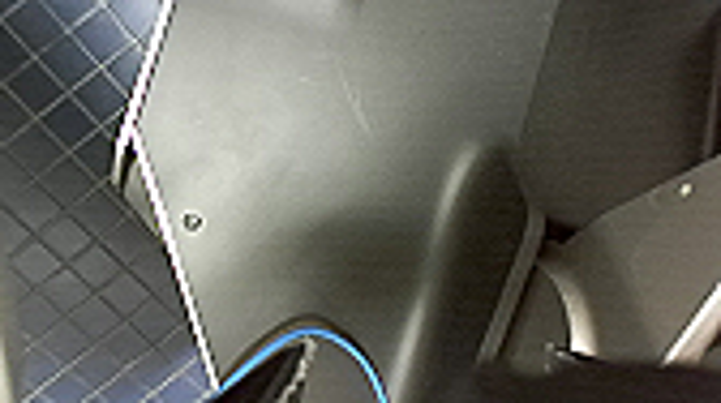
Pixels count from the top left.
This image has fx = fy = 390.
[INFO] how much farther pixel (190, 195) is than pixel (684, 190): 5.3 centimeters
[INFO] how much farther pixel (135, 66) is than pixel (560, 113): 18.1 centimeters
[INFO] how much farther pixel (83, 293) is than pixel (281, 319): 28.4 centimeters
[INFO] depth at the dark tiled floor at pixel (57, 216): 48.8 centimeters
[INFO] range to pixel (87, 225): 49.6 centimeters
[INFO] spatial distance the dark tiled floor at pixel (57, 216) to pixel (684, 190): 61.3 centimeters
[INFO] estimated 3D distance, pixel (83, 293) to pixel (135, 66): 30.6 centimeters
